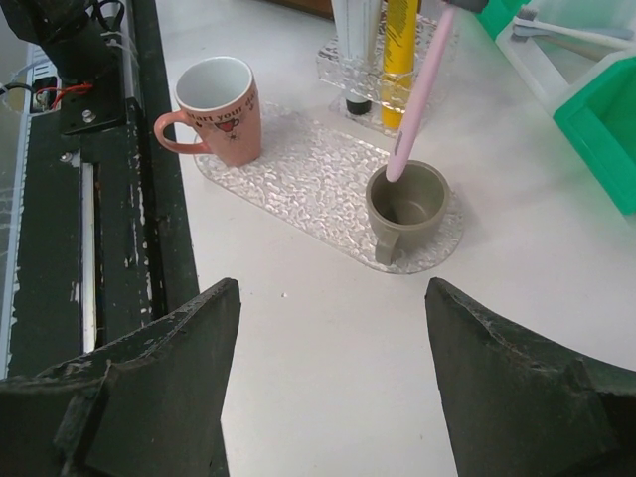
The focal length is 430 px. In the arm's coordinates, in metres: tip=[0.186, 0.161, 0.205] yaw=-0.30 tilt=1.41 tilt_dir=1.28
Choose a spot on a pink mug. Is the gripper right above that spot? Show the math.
Pink mug: pixel (215, 91)
Where the gripper would land: (356, 392)
Offset right in the picture ≈ -0.120 m
Offset up in the picture ≈ 0.253 m
Picture right, in the arm's axes = (cos(yaw), sin(yaw)) = (cos(-0.30), sin(-0.30)) = (0.955, -0.296)
Picture up, in the arm's axes = (-sin(yaw), cos(yaw)) = (0.296, 0.955)
Move = offset right × picture right + offset up × picture up = -0.120 × (0.955, -0.296) + 0.253 × (0.296, 0.955) = (-0.040, 0.277) m
New position = tip + move = (0.186, 0.161) + (-0.040, 0.277) = (0.146, 0.438) m
Distance to move = √((-0.040)² + 0.277²) = 0.280 m
Lined up (within 0.02 m)? 0.280 ≥ 0.02, so no
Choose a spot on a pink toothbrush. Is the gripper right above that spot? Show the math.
Pink toothbrush: pixel (408, 129)
Where the gripper would land: (356, 392)
Offset right in the picture ≈ 0.044 m
Offset up in the picture ≈ 0.145 m
Picture right, in the arm's axes = (cos(yaw), sin(yaw)) = (cos(-0.30), sin(-0.30)) = (0.955, -0.296)
Picture up, in the arm's axes = (-sin(yaw), cos(yaw)) = (0.296, 0.955)
Move = offset right × picture right + offset up × picture up = 0.044 × (0.955, -0.296) + 0.145 × (0.296, 0.955) = (0.085, 0.125) m
New position = tip + move = (0.186, 0.161) + (0.085, 0.125) = (0.271, 0.286) m
Distance to move = √(0.085² + 0.125²) = 0.151 m
Lined up (within 0.02 m)? 0.151 ≥ 0.02, so no
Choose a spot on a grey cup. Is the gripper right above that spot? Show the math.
Grey cup: pixel (408, 201)
Where the gripper would land: (356, 392)
Offset right in the picture ≈ 0.052 m
Offset up in the picture ≈ 0.158 m
Picture right, in the arm's axes = (cos(yaw), sin(yaw)) = (cos(-0.30), sin(-0.30)) = (0.955, -0.296)
Picture up, in the arm's axes = (-sin(yaw), cos(yaw)) = (0.296, 0.955)
Move = offset right × picture right + offset up × picture up = 0.052 × (0.955, -0.296) + 0.158 × (0.296, 0.955) = (0.096, 0.135) m
New position = tip + move = (0.186, 0.161) + (0.096, 0.135) = (0.282, 0.296) m
Distance to move = √(0.096² + 0.135²) = 0.166 m
Lined up (within 0.02 m)? 0.166 ≥ 0.02, so no
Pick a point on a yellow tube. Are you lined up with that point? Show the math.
Yellow tube: pixel (397, 75)
Where the gripper would land: (356, 392)
Offset right in the picture ≈ 0.046 m
Offset up in the picture ≈ 0.254 m
Picture right, in the arm's axes = (cos(yaw), sin(yaw)) = (cos(-0.30), sin(-0.30)) = (0.955, -0.296)
Picture up, in the arm's axes = (-sin(yaw), cos(yaw)) = (0.296, 0.955)
Move = offset right × picture right + offset up × picture up = 0.046 × (0.955, -0.296) + 0.254 × (0.296, 0.955) = (0.119, 0.229) m
New position = tip + move = (0.186, 0.161) + (0.119, 0.229) = (0.305, 0.390) m
Distance to move = √(0.119² + 0.229²) = 0.258 m
Lined up (within 0.02 m)? 0.258 ≥ 0.02, so no
